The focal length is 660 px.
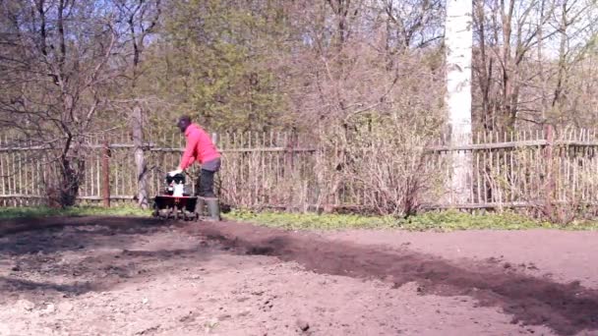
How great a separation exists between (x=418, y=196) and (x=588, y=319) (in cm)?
672

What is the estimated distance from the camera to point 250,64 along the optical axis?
60.6ft

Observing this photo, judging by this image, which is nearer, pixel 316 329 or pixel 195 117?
pixel 316 329

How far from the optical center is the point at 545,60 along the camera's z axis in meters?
20.5

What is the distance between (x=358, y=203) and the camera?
13.0m

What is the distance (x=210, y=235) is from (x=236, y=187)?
11.6 feet

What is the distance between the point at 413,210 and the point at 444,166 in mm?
1163

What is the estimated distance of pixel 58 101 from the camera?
46.3 ft

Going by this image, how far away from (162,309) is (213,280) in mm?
1159

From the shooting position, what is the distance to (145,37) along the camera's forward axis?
75.3 feet

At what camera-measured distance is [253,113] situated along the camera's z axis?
18609 mm

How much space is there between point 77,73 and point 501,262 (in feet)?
33.1

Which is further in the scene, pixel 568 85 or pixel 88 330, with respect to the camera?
pixel 568 85

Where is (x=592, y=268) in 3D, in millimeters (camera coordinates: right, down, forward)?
(3197, 1098, 7188)

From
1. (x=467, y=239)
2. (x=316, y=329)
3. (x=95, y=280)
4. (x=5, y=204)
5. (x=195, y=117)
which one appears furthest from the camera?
(x=195, y=117)

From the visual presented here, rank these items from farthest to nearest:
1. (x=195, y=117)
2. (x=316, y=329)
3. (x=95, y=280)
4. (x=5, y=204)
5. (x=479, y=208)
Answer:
1. (x=195, y=117)
2. (x=5, y=204)
3. (x=479, y=208)
4. (x=95, y=280)
5. (x=316, y=329)

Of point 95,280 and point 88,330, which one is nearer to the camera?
point 88,330

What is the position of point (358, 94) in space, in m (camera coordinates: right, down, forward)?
(1.29, -1.59, 14.31)

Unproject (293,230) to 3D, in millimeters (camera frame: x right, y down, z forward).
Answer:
(-88, 1017, 10742)

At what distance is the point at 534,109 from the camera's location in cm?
2042

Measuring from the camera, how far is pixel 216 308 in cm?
593

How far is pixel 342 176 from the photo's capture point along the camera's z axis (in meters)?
12.8

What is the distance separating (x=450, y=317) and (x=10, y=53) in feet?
38.8
